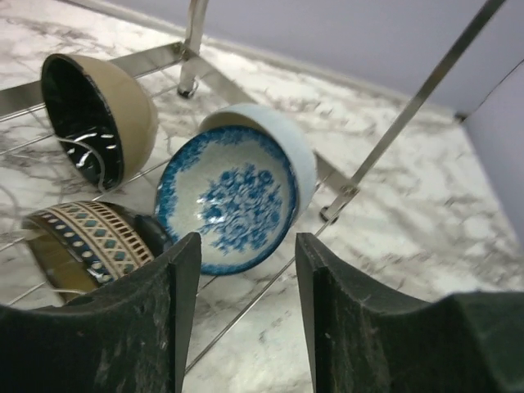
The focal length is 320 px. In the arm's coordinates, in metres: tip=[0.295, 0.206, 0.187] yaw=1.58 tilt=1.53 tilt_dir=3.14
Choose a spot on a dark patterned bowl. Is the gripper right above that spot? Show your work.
Dark patterned bowl: pixel (92, 243)
Going straight down, the gripper lands at: (206, 334)
Offset right in the image ~ -0.074 m
Offset up in the image ~ 0.005 m
Image right, in the arm's axes = (cos(yaw), sin(yaw)) = (cos(1.58), sin(1.58)) = (-0.009, 1.000)
Image up, in the arm's axes = (-sin(yaw), cos(yaw)) = (-1.000, -0.009)
Move = offset right * image right + offset up * image up = -0.074 * (-0.009, 1.000) + 0.005 * (-1.000, -0.009) = (-0.004, -0.074) m
Target = tip + move = (0.295, 0.206) + (-0.004, -0.074) = (0.291, 0.132) m
Distance to move = sqrt((-0.004)**2 + (-0.074)**2) = 0.074 m
Lined up (within 0.02 m)? 0.074 >= 0.02, so no
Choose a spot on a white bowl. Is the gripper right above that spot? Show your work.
White bowl: pixel (228, 184)
Going straight down, the gripper lands at: (206, 334)
Offset right in the image ~ 0.001 m
Offset up in the image ~ 0.112 m
Image right, in the arm's axes = (cos(yaw), sin(yaw)) = (cos(1.58), sin(1.58)) = (-0.009, 1.000)
Image up, in the arm's axes = (-sin(yaw), cos(yaw)) = (-1.000, -0.009)
Move = offset right * image right + offset up * image up = 0.001 * (-0.009, 1.000) + 0.112 * (-1.000, -0.009) = (-0.112, 0.000) m
Target = tip + move = (0.295, 0.206) + (-0.112, 0.000) = (0.183, 0.206) m
Distance to move = sqrt((-0.112)**2 + 0.000**2) = 0.112 m
Lined up (within 0.02 m)? 0.112 >= 0.02, so no
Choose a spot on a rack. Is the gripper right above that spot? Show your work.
Rack: pixel (20, 100)
Going straight down, the gripper lands at: (206, 334)
Offset right in the image ~ -0.182 m
Offset up in the image ~ 0.157 m
Image right, in the arm's axes = (cos(yaw), sin(yaw)) = (cos(1.58), sin(1.58)) = (-0.009, 1.000)
Image up, in the arm's axes = (-sin(yaw), cos(yaw)) = (-1.000, -0.009)
Move = offset right * image right + offset up * image up = -0.182 * (-0.009, 1.000) + 0.157 * (-1.000, -0.009) = (-0.155, -0.183) m
Target = tip + move = (0.295, 0.206) + (-0.155, -0.183) = (0.140, 0.023) m
Distance to move = sqrt((-0.155)**2 + (-0.183)**2) = 0.240 m
Lined up (within 0.02 m)? 0.240 >= 0.02, so no
